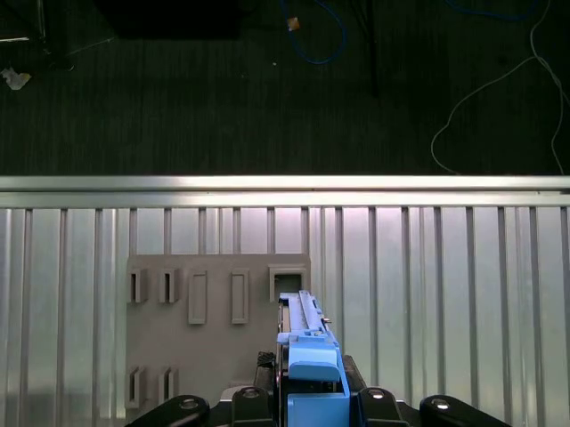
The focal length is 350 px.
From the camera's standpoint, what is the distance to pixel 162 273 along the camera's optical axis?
0.379 metres

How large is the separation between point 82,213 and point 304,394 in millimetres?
381

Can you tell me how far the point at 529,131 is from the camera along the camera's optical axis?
129.7 cm

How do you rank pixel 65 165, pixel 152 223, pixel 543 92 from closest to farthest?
pixel 152 223 < pixel 65 165 < pixel 543 92

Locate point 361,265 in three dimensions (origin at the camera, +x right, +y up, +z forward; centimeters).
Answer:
(8.9, -5.6, 41.5)

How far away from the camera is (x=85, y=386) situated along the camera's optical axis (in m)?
0.393

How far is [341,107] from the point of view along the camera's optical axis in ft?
4.130

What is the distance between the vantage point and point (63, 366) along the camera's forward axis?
1.290 feet

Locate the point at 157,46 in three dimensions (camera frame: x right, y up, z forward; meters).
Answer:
(-0.454, 0.609, 1.239)

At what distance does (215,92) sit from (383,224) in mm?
1008

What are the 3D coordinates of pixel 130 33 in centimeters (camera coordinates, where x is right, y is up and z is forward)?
(-54.7, 65.4, 123.2)

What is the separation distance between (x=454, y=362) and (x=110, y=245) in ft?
1.396

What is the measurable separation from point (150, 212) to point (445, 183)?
1.144 ft

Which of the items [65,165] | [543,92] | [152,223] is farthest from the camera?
[543,92]

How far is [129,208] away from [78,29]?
118.8 cm

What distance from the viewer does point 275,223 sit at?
0.412 metres

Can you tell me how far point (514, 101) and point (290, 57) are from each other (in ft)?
2.779

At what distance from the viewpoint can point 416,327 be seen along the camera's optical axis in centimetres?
41.5

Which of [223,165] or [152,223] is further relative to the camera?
[223,165]

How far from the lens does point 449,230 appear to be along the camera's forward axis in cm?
42.2

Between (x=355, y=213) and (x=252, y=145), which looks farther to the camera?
(x=252, y=145)

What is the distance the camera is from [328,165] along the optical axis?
1249 mm
